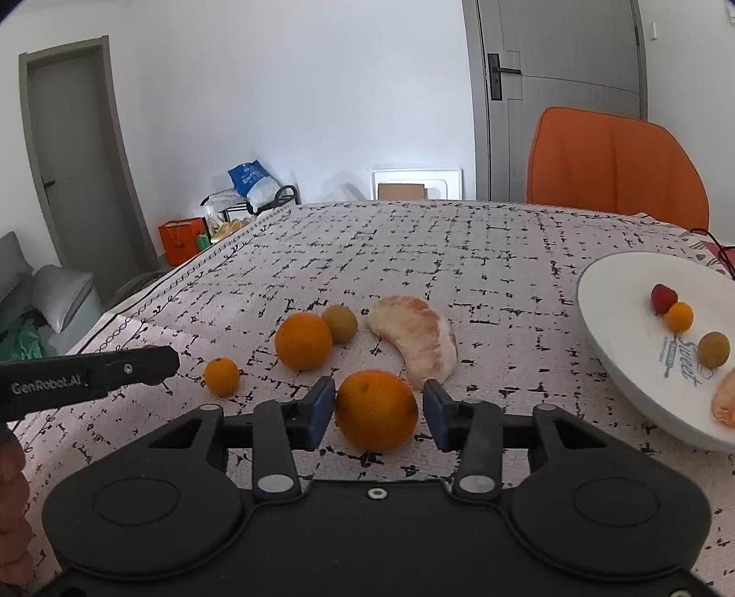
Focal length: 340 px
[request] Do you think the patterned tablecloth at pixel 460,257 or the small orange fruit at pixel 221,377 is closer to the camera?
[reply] the small orange fruit
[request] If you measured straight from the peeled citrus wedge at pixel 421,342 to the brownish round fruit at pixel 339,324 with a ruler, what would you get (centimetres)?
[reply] 5.7 centimetres
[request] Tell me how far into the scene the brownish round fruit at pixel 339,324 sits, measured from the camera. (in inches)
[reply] 9.1 inches
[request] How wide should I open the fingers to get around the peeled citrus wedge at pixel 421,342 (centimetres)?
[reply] 3.8 centimetres
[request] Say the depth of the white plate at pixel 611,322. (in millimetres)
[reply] 199 millimetres
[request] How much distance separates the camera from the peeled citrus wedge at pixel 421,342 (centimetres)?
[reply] 21.2 centimetres
